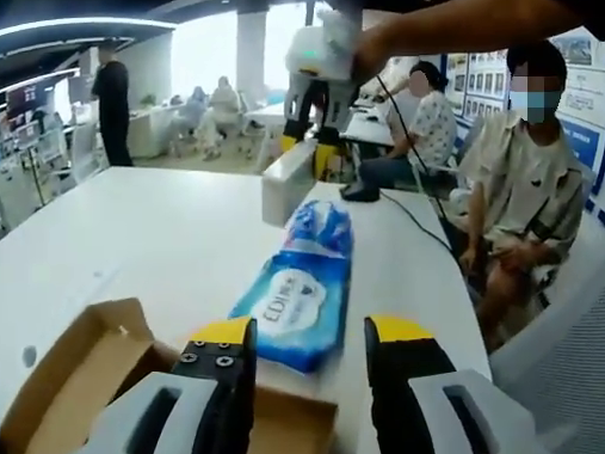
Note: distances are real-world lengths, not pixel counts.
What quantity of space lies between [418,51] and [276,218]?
284 millimetres

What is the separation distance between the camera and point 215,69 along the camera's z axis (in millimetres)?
3889

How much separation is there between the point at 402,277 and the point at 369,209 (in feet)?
0.710

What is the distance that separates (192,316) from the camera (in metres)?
0.297

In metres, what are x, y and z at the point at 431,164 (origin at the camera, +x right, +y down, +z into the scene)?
(0.799, -0.378, 1.381)

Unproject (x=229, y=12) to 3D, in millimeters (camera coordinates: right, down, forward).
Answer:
(-1455, -3981, 3315)

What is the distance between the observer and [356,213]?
53.3 centimetres

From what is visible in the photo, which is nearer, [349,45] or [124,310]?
[124,310]

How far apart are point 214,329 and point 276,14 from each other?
5040 mm

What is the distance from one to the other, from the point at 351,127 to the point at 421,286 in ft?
2.418

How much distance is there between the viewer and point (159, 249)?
0.410 meters

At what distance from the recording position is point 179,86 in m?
3.985

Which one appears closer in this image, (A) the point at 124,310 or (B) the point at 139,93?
(A) the point at 124,310

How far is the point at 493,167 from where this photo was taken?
68.5cm

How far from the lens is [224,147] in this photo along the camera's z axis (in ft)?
11.405

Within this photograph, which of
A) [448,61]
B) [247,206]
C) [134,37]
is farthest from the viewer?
[134,37]

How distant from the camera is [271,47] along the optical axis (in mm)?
3674

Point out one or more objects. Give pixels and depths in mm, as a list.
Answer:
- pack [295,299]: 288 mm
- bench [149,239]: 433 mm
- carton [286,181]: 249 mm
